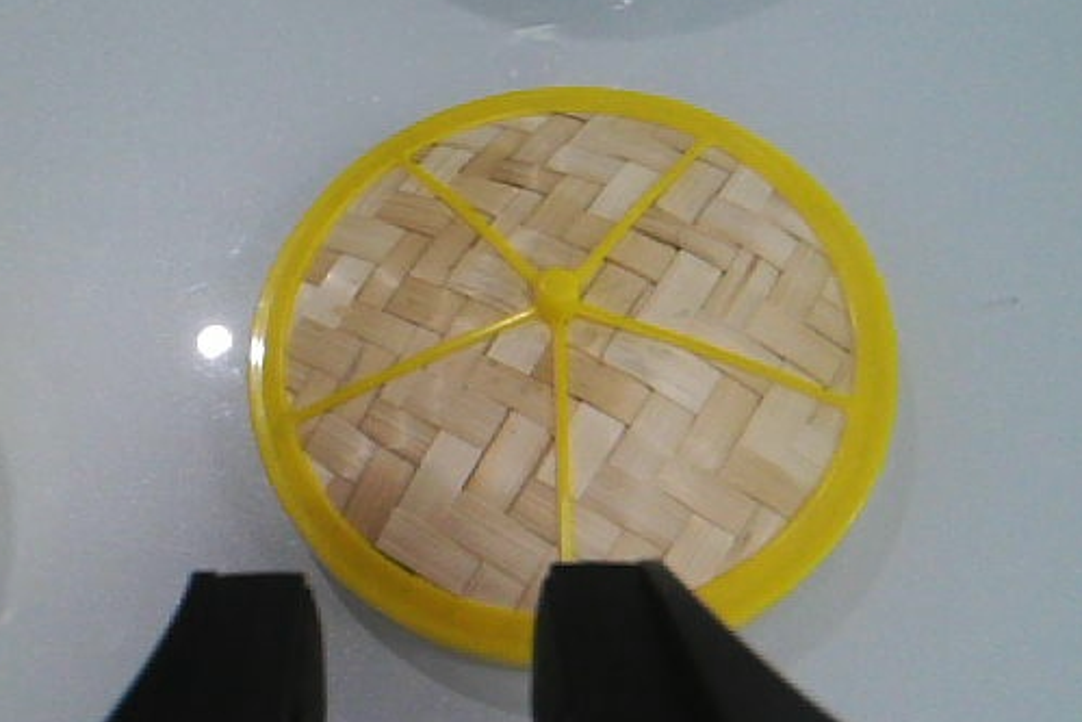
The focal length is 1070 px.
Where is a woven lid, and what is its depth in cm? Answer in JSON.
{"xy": [573, 326], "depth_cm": 34.6}
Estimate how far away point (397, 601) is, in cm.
33.4
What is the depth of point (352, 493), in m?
0.345
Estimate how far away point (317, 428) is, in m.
0.358
